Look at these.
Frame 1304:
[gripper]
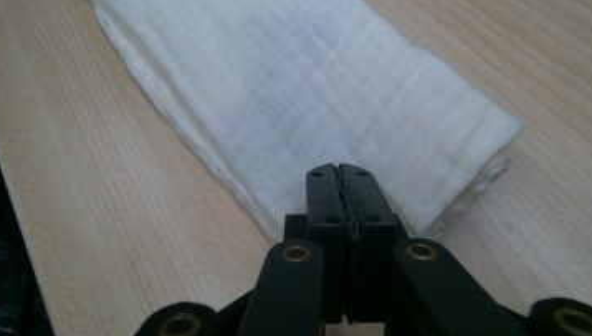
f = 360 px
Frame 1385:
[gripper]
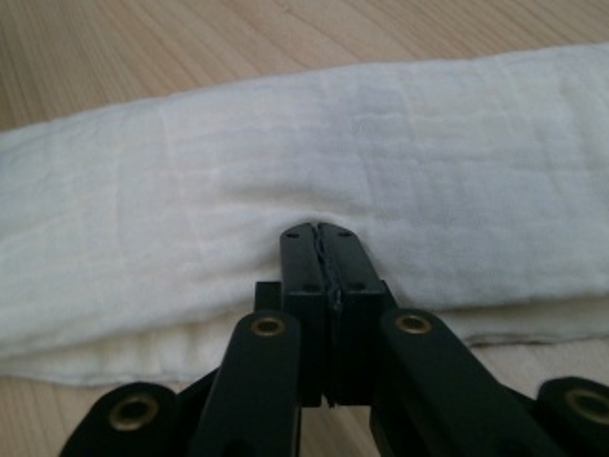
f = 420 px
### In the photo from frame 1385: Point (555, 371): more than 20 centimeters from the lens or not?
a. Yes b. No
b.

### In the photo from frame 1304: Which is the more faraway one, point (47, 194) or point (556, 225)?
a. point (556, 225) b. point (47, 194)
b.

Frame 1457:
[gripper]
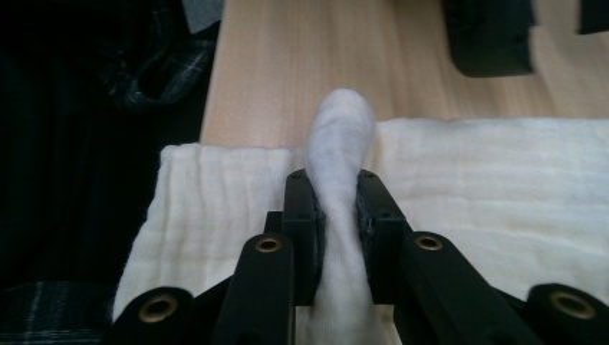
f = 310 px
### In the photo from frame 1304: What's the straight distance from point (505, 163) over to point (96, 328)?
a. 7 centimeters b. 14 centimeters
b.

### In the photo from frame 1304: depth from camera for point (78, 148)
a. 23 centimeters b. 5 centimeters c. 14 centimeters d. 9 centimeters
c.

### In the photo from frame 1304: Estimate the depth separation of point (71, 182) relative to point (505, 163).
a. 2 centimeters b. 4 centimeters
a.

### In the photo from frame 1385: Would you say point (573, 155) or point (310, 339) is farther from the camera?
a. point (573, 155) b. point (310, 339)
a.

